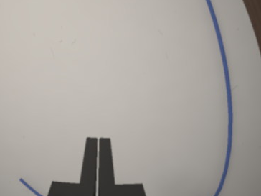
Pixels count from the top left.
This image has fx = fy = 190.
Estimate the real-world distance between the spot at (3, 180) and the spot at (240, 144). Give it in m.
about 0.355 metres
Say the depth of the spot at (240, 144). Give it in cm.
about 19.6 centimetres
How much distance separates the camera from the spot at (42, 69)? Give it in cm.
about 20.6 centimetres
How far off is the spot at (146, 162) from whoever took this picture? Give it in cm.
about 21.0 centimetres
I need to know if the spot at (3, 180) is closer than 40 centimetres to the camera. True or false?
true
